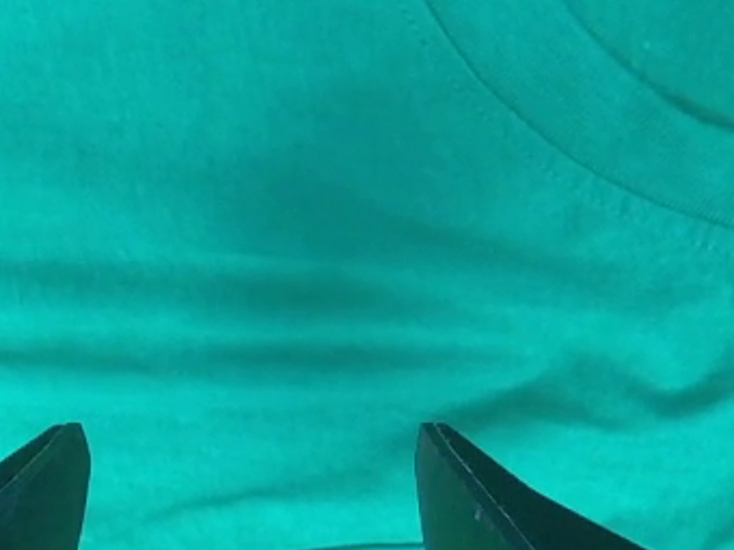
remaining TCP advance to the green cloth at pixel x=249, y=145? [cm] 6.0 cm
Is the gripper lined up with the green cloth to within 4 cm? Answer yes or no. yes
